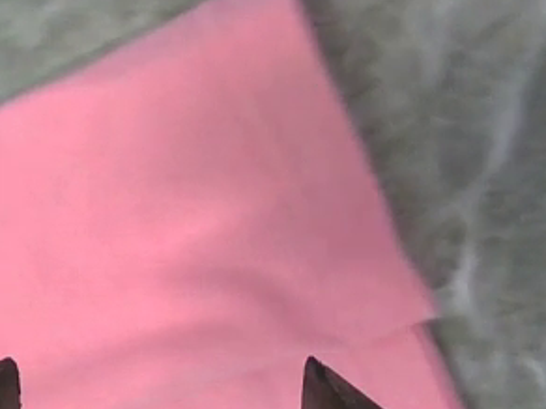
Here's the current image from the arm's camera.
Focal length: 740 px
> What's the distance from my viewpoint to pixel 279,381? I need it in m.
0.210 m
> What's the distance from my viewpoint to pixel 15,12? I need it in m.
0.195 m
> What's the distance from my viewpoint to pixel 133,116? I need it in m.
0.198 m
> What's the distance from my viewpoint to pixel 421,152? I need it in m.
0.197 m
